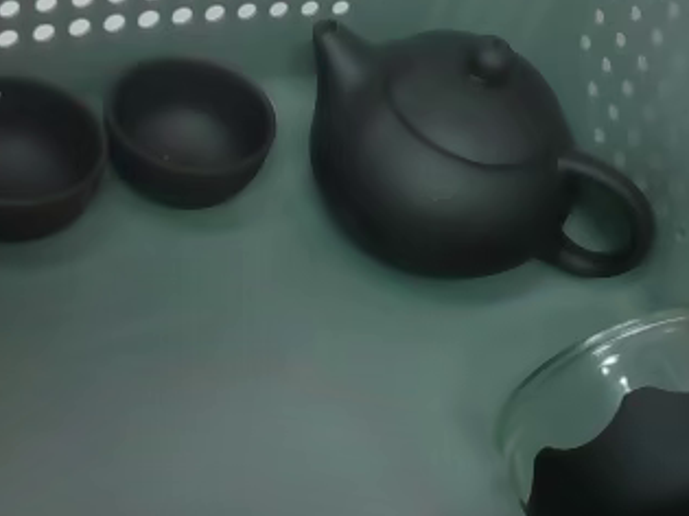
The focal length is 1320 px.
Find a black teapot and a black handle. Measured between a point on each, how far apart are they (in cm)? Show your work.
Black teapot: at (449, 169), depth ≈ 37.0 cm
Black handle: at (571, 256), depth ≈ 40.8 cm
Difference across the image ≈ 4.6 cm
Depth difference = 40.8 - 37.0 = 3.8 cm
Straight-line distance = √(difference across the image² + depth difference²) = √(4.6² + 3.8²) = 6.0 cm
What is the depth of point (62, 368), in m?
0.342
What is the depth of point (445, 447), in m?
0.360
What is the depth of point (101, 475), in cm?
32.7
